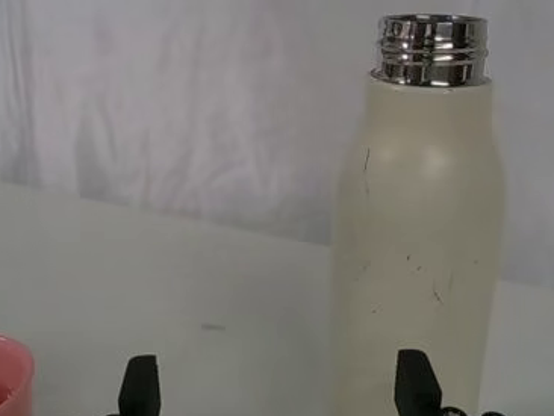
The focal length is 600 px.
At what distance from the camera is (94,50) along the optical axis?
67.6cm

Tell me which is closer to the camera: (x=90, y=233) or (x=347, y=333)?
(x=347, y=333)

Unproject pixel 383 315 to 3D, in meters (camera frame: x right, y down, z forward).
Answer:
(0.041, 0.042, 0.236)

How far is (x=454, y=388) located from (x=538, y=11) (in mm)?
361

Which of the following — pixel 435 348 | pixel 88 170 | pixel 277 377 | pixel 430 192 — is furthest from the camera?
pixel 88 170

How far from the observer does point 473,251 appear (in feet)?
0.72

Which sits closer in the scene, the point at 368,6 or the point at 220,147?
the point at 368,6

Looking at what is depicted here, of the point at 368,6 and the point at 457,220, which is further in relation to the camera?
the point at 368,6

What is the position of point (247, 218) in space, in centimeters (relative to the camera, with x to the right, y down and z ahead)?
(-3.4, 1.1, 67.1)

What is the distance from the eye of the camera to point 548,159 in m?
0.52

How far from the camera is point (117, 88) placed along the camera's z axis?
2.232 ft

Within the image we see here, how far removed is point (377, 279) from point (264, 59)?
1.331 feet

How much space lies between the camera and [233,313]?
45.5 cm

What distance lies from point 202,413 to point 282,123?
1.093 feet

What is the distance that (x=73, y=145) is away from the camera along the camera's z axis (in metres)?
0.74

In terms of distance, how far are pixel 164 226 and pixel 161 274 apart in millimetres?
103

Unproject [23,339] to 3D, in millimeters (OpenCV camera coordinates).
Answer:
(-181, 94, 422)

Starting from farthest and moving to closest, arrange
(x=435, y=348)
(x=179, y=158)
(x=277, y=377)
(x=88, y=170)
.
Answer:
(x=88, y=170) > (x=179, y=158) > (x=277, y=377) > (x=435, y=348)

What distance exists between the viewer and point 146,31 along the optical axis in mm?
638

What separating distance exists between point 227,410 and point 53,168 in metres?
0.51

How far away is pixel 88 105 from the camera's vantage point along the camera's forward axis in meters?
0.71

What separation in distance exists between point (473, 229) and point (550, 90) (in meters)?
0.34

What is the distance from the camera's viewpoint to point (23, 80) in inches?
28.92
